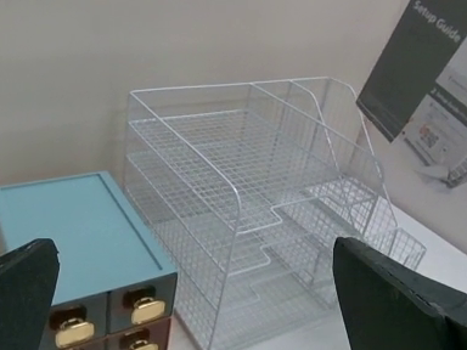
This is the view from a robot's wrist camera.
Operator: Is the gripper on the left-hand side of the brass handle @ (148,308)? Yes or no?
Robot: no
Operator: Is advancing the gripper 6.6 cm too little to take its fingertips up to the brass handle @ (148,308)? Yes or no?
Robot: yes
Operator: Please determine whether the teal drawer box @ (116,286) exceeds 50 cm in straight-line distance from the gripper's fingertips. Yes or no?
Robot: no
